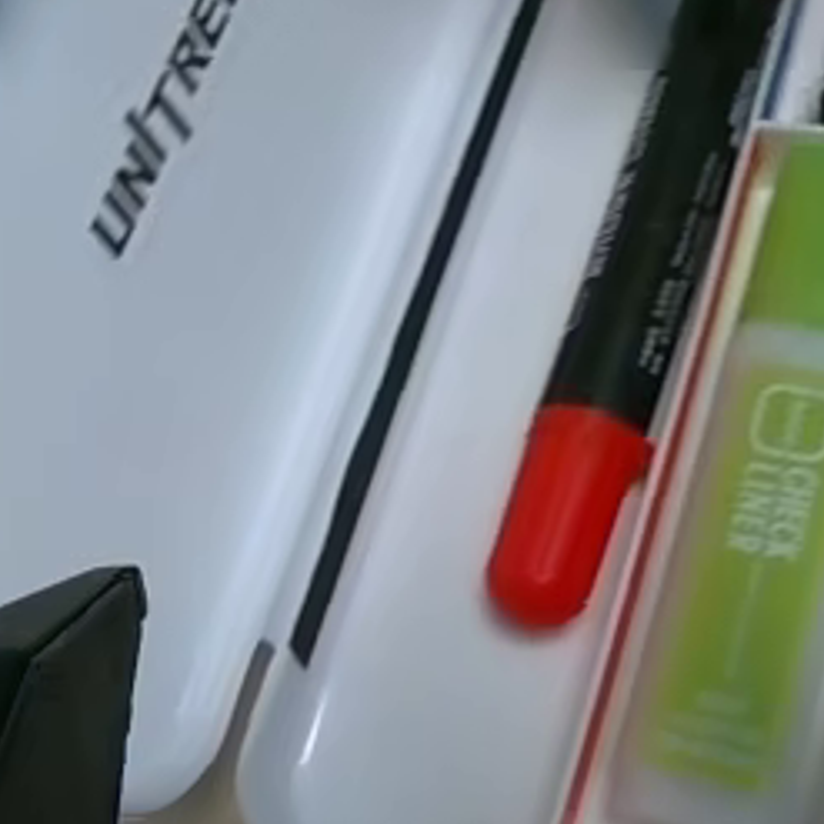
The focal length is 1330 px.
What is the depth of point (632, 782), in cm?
18.6
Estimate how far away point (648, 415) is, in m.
0.20
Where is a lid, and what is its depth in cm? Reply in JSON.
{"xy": [71, 308], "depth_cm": 17.7}
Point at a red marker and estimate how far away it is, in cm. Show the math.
Pixel: (592, 448)
Edge pixels: (586, 277), (687, 310)
Size in pixels = √((687 - 586)² + (310 - 277)²) = 106 px
Actual size ≈ 1.7 cm
Distance from the camera = focal length · actual size / size in pixels = 1330 · 1.7 / 106 = 21.3 cm
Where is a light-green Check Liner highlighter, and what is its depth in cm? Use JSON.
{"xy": [725, 725], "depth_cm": 17.9}
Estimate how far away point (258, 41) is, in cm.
20.1
